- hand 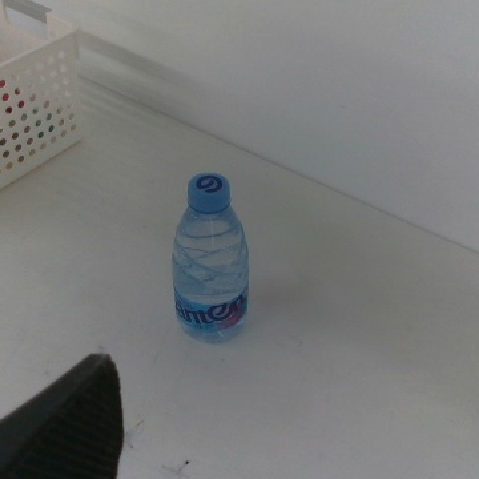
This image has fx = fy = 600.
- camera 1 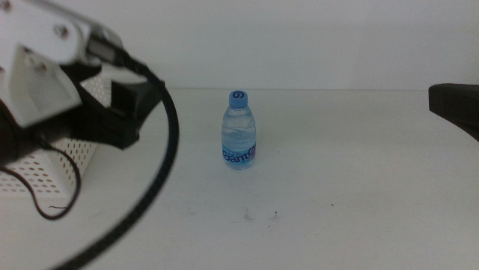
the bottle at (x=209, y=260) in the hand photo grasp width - 62 mm
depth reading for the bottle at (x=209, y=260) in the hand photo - 470 mm
